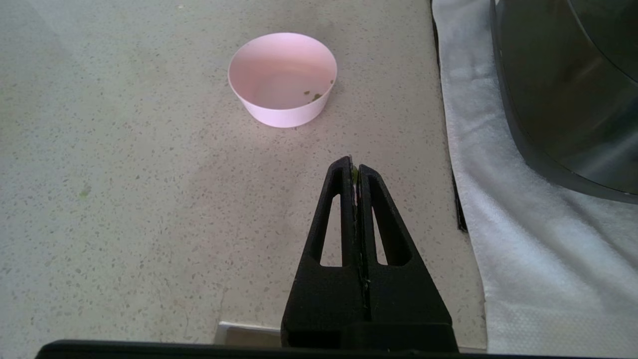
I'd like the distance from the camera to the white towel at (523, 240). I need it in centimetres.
30.0cm.

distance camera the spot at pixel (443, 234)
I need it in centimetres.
30.9cm.

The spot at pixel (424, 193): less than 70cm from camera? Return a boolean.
True

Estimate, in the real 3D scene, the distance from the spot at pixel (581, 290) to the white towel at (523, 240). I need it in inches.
2.3in.

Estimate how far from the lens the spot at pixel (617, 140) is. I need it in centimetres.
24.6cm.

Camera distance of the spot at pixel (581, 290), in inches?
10.9in.

